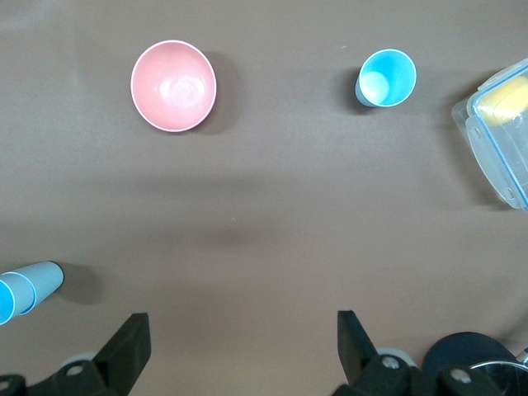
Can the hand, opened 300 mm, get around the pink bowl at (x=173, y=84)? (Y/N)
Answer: Y
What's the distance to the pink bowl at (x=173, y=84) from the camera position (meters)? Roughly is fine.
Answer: around 0.52 m
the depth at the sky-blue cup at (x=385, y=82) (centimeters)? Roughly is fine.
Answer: around 50 cm
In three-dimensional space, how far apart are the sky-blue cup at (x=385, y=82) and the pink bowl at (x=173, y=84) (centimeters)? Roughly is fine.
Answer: around 34 cm
